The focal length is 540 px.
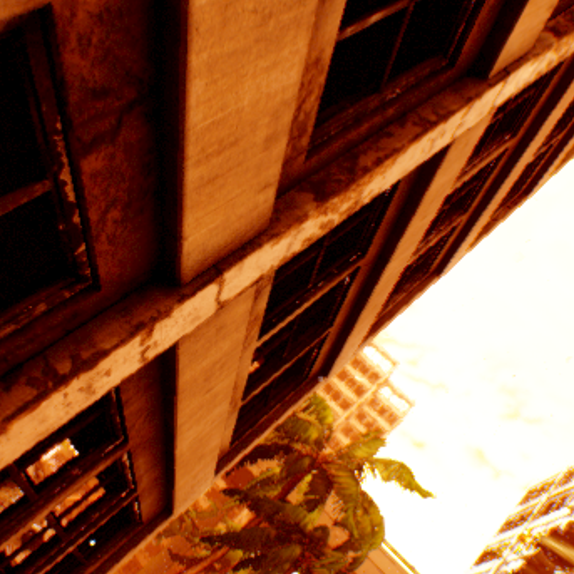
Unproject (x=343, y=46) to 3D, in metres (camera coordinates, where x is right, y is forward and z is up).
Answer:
(0.49, 5.28, 2.32)

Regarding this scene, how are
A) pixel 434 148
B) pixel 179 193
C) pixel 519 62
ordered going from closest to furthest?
pixel 179 193, pixel 434 148, pixel 519 62

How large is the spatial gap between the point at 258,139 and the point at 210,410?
3.01 m

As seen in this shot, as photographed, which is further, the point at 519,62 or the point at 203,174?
the point at 519,62

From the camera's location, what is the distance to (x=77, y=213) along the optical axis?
2.05 meters

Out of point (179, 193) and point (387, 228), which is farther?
point (387, 228)

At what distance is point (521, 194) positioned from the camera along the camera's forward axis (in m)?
11.5

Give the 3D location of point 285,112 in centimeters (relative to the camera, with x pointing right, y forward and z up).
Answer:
(-3, 242, 78)

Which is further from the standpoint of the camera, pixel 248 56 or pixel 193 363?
pixel 193 363

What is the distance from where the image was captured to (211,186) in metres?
2.35

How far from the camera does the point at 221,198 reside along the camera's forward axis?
248 cm

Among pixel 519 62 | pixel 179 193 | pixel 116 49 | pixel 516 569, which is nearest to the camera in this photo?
pixel 116 49

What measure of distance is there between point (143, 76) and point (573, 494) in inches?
1575

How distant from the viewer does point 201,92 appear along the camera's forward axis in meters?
1.89

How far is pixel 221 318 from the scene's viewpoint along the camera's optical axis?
11.4 feet

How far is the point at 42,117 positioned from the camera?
5.36ft

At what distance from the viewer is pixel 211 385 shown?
4.30 metres

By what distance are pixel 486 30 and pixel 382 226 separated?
6.36ft

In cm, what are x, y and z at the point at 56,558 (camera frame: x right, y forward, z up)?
(-217, 474, -253)

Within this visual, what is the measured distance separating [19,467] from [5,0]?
290 centimetres

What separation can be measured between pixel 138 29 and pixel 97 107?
0.28m

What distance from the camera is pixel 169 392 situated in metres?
3.90

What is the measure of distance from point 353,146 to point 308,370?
471 centimetres
